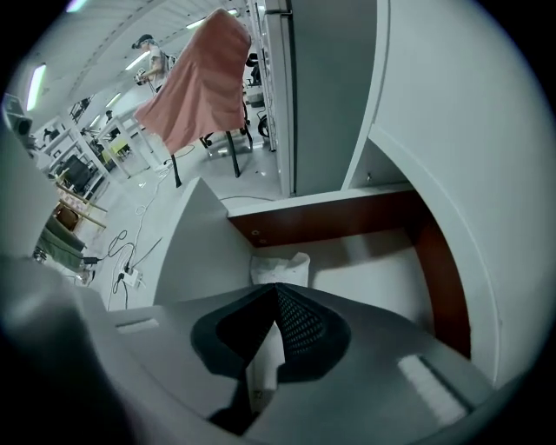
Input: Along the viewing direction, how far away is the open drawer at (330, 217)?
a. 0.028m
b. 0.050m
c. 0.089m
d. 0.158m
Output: d. 0.158m
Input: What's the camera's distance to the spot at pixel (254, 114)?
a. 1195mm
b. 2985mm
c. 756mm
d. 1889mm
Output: d. 1889mm
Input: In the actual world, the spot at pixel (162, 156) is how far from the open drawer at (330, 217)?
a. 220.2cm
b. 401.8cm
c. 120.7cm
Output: a. 220.2cm
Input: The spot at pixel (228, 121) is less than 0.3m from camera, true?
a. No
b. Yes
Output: a. No
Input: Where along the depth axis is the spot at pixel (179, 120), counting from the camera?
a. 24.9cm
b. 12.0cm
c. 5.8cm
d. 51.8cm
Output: d. 51.8cm
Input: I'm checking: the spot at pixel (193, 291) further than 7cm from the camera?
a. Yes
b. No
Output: a. Yes
